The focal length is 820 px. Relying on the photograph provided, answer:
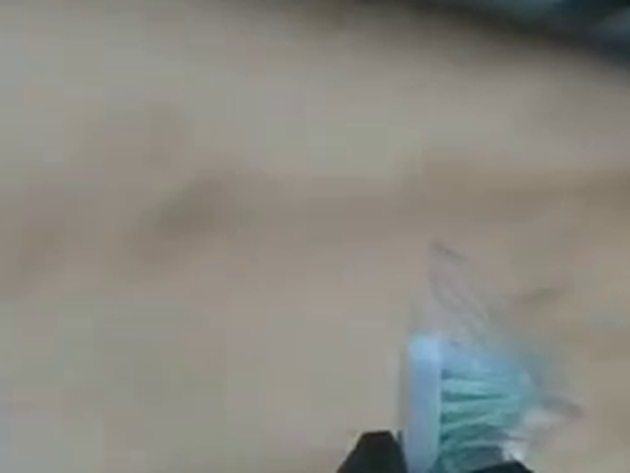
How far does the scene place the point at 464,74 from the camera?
41.1 cm

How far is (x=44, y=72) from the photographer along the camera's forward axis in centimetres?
27.2

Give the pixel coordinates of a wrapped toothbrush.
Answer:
[464,393]

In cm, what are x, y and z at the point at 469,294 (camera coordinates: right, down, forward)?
(6.7, 2.6, 35.2)

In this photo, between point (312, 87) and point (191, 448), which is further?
point (312, 87)

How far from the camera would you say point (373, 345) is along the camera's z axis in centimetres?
30.9

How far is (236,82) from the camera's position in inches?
12.55

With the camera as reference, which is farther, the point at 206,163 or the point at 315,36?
the point at 315,36

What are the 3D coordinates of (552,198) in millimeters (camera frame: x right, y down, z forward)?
(123, -19, 418)

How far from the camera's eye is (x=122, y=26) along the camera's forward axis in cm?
29.7

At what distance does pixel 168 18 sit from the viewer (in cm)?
31.1

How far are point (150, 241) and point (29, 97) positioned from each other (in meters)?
0.058

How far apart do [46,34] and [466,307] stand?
0.194 m

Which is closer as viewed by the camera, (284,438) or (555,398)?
(284,438)

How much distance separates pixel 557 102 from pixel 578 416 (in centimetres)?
18.1

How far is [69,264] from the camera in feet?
0.821

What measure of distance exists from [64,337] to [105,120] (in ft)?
0.253

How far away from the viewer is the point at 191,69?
12.13 inches
